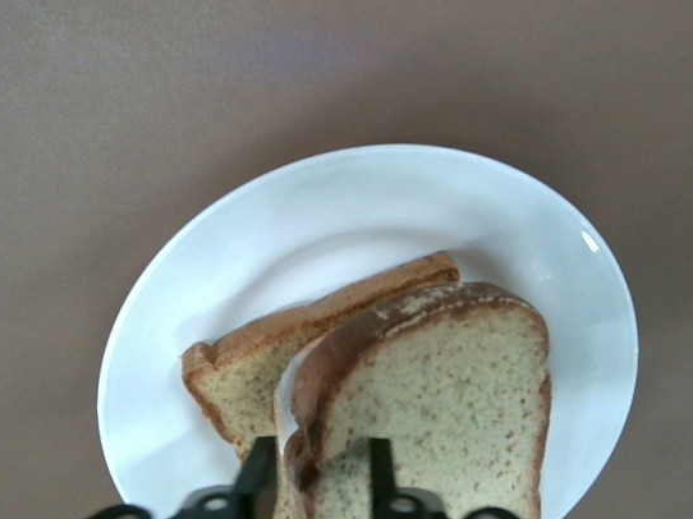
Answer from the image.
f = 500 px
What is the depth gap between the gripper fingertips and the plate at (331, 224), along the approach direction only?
Around 0.03 m to go.

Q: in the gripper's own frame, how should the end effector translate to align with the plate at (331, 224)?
It needs 0.00 m right and 0.08 m up.

